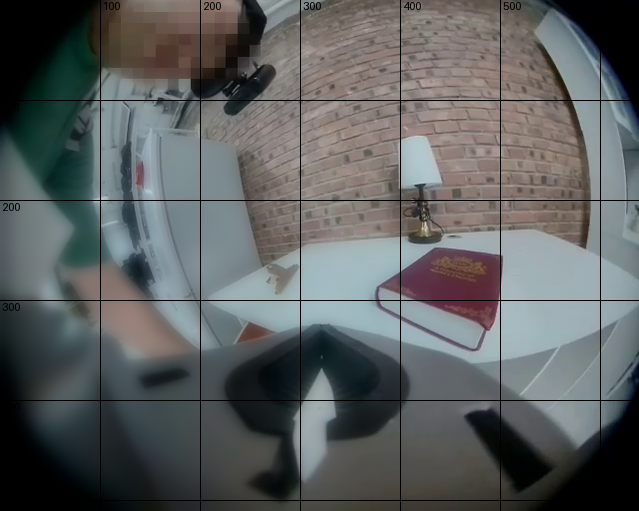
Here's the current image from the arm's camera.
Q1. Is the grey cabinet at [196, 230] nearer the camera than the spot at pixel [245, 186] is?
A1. yes

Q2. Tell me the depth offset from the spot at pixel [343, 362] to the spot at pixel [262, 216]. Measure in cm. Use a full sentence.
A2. The additional distance from the camera to the spot at pixel [262, 216], beyond the spot at pixel [343, 362], is 90.4 centimeters.

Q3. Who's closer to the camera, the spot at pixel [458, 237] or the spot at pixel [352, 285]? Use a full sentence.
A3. Depth-wise, of the spot at pixel [458, 237] and the spot at pixel [352, 285], the nearer is the spot at pixel [352, 285].

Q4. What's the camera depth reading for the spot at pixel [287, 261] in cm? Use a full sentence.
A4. Looking through the camera, the spot at pixel [287, 261] is about 60.6 centimeters away.

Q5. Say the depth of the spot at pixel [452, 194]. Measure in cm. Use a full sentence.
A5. Along the camera's viewing axis, the spot at pixel [452, 194] is 50.1 centimeters out.

